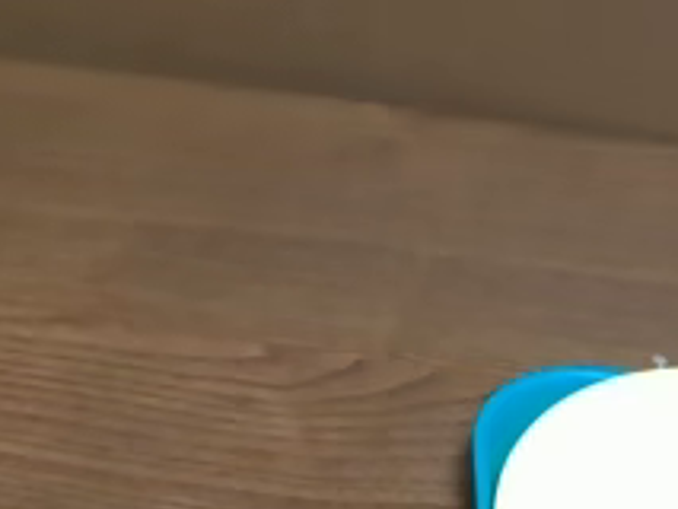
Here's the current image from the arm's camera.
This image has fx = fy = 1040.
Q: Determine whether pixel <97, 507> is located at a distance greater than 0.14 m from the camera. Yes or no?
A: yes
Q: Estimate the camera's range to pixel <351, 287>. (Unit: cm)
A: I'd say 44.7 cm.
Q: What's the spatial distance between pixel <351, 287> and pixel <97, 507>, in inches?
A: Estimated: 6.3 in.
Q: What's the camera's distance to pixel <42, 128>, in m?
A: It's roughly 0.558 m from the lens.
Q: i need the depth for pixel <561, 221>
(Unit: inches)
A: That's 20.2 in.
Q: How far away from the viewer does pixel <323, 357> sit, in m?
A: The depth is 0.403 m.
